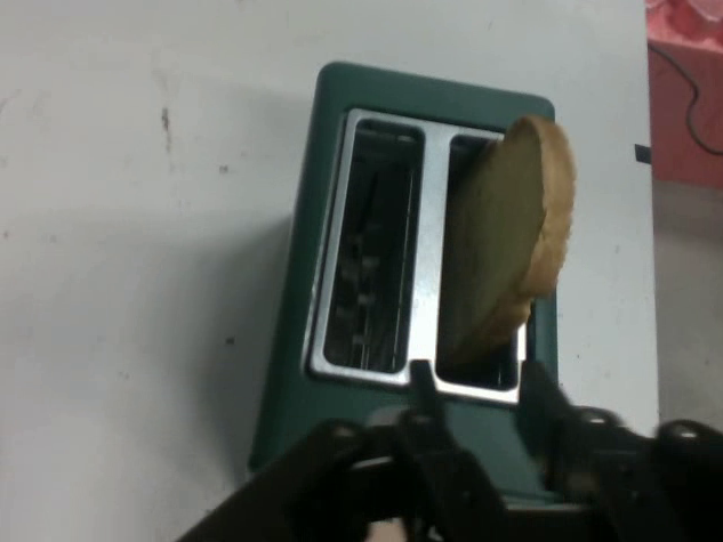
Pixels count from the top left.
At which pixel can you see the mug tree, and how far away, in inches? Not in view
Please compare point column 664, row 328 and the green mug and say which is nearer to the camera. Not visible
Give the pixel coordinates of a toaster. column 288, row 341
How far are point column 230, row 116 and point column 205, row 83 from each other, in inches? About 1.5 inches
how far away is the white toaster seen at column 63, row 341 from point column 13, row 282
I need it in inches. No white toaster in this image
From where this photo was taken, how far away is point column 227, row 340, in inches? About 17.9 inches
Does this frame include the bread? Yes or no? Yes
